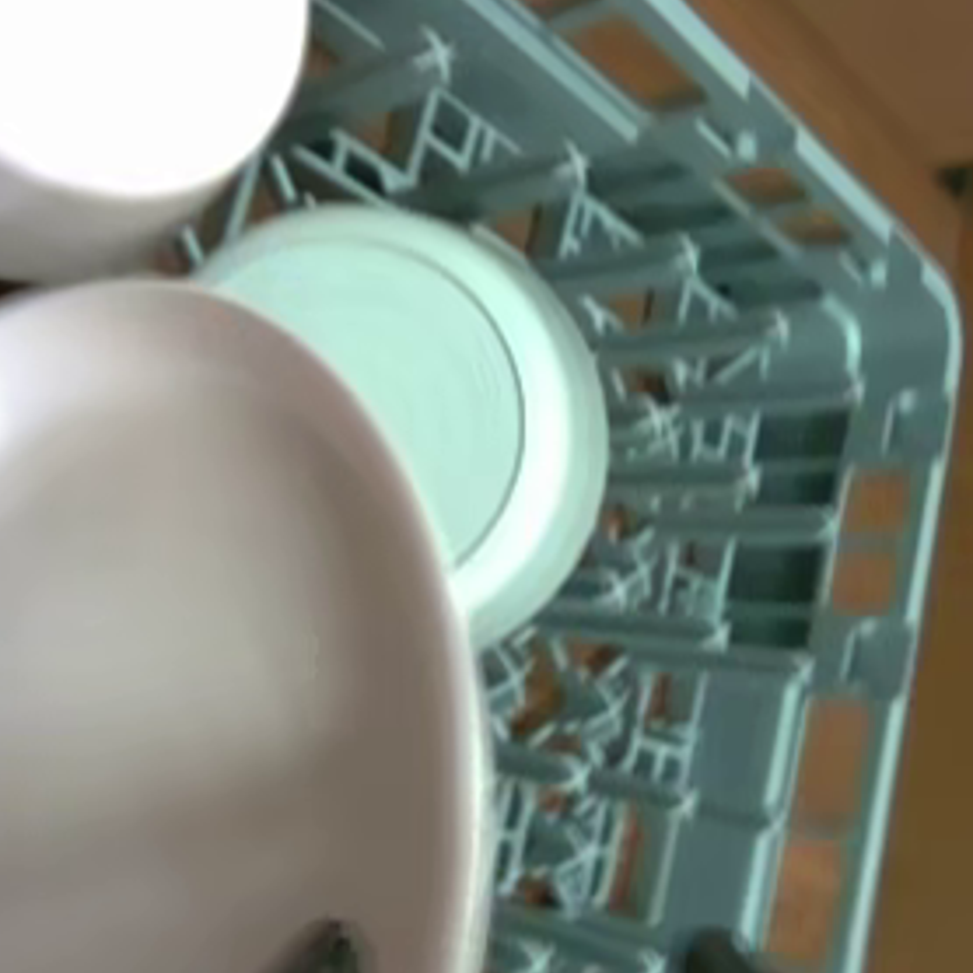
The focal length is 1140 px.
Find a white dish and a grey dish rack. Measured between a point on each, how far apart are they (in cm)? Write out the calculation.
White dish: pixel (435, 323), depth ~ 24.1 cm
Grey dish rack: pixel (708, 666), depth ~ 44.2 cm
Difference across the image ~ 12.9 cm
Depth difference = 44.2 - 24.1 = 20.1 cm
Total distance = sqrt(difference across the image**2 + depth difference**2) = sqrt(12.9**2 + 20.1**2) = 23.9 cm
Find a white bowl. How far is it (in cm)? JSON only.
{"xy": [15, 96], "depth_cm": 19.9}
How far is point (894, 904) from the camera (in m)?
0.591
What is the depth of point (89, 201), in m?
0.217
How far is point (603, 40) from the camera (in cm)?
33.7
